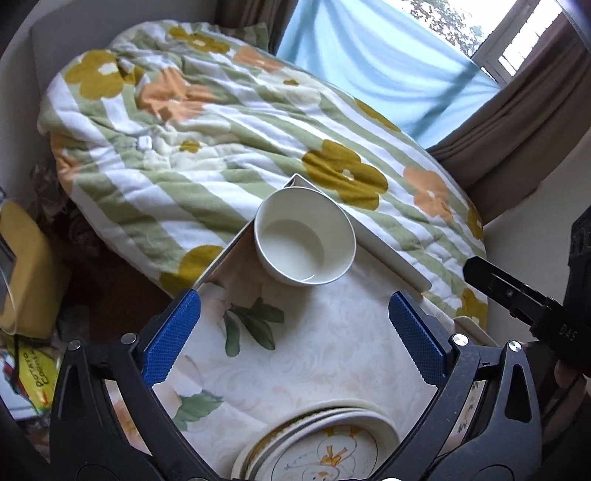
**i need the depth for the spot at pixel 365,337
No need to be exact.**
about 0.27m

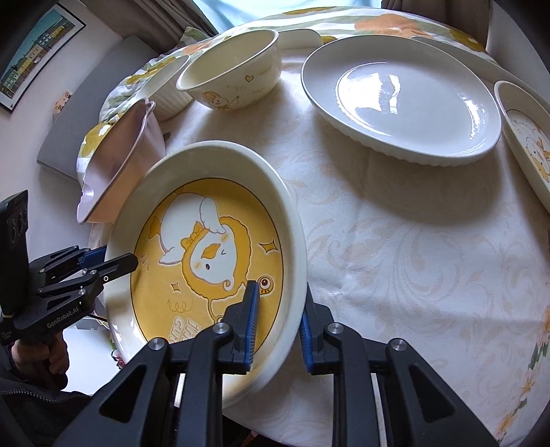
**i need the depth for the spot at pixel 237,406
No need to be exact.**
about 0.11m

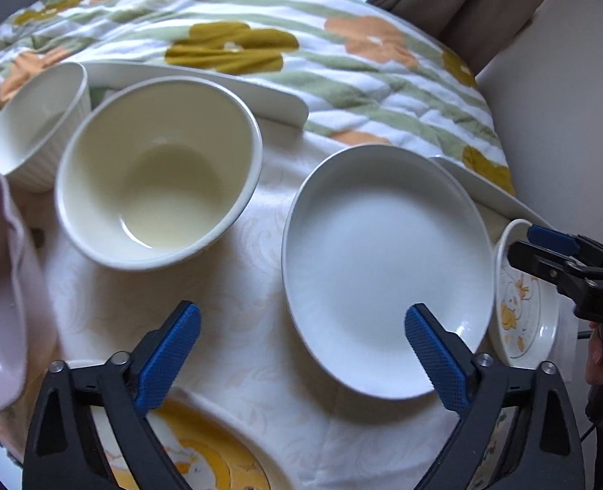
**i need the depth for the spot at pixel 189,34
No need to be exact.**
about 0.42m

